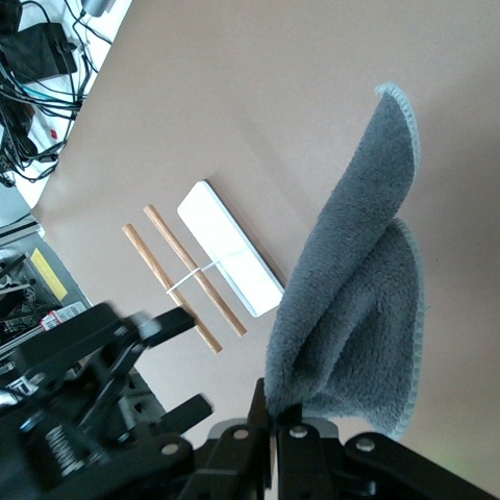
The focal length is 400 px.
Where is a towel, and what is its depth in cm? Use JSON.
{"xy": [345, 343], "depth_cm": 14.4}
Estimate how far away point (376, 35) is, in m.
0.413
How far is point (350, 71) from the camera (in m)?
0.444
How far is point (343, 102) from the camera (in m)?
0.464
